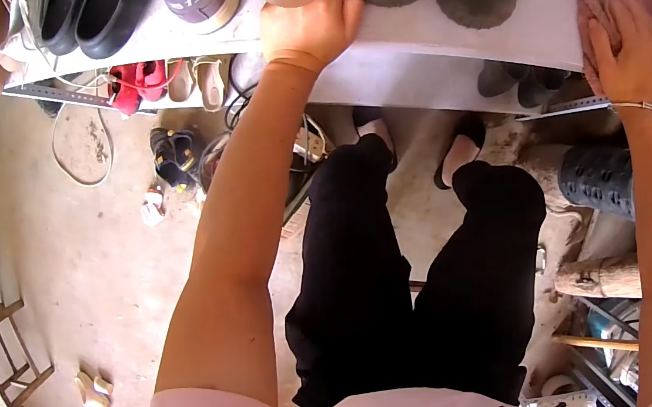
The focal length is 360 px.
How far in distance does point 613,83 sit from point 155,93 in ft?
3.19

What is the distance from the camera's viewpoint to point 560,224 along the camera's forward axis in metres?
0.98

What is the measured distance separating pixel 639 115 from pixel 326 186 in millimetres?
455

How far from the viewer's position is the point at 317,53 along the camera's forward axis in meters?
0.32

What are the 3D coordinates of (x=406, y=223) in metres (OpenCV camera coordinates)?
(0.224, 0.056, 0.997)

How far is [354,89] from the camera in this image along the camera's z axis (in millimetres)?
823

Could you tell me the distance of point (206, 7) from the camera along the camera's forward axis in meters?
0.30

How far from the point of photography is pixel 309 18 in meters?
0.30

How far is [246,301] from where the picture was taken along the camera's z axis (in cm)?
21.6

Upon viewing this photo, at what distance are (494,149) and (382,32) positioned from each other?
71.5cm

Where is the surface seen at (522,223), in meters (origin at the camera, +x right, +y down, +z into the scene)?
(0.315, 0.037, 0.527)

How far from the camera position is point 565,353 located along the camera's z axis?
40.54 inches

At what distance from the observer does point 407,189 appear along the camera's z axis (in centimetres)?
99.7

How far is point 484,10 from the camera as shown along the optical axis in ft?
0.90

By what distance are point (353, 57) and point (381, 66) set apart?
0.07 m

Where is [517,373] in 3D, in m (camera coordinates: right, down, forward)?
(0.295, 0.291, 0.493)
